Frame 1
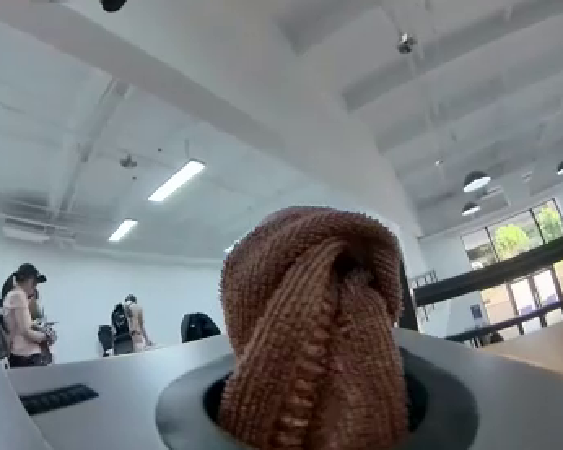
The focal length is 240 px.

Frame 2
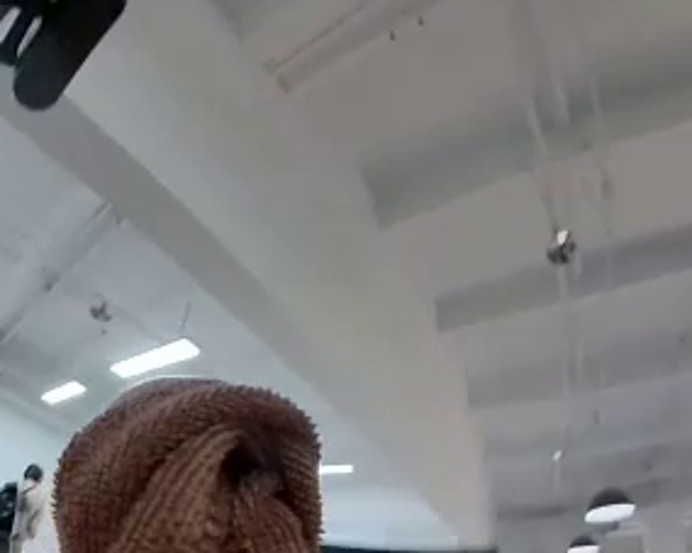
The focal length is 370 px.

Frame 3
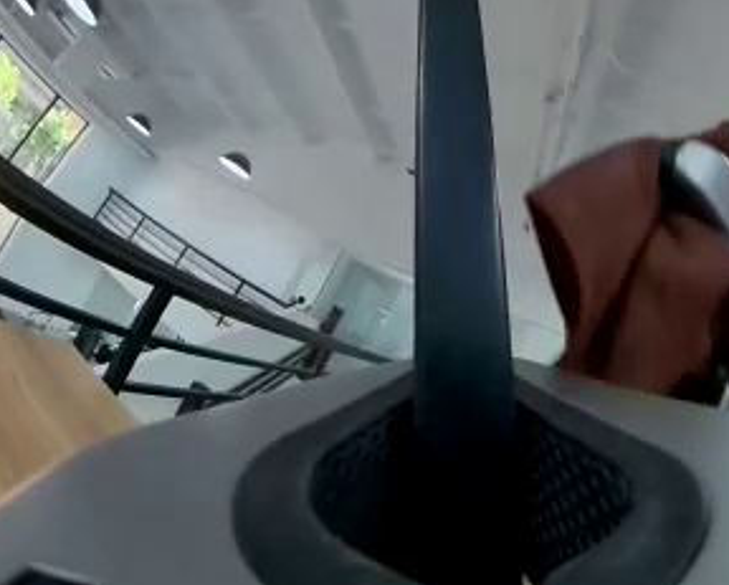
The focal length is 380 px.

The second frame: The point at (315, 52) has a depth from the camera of 6.8 feet.
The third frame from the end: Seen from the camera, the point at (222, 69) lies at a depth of 4.6 feet.
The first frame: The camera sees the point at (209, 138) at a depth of 12.8 feet.
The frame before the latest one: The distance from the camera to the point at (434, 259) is 11.6 feet.
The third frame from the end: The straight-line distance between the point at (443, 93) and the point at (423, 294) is 14.0 feet.
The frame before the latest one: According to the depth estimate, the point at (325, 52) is 6.8 feet from the camera.
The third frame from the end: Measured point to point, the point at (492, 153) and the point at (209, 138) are 22.4 feet apart.
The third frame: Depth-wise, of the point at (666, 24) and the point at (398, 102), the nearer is the point at (666, 24).
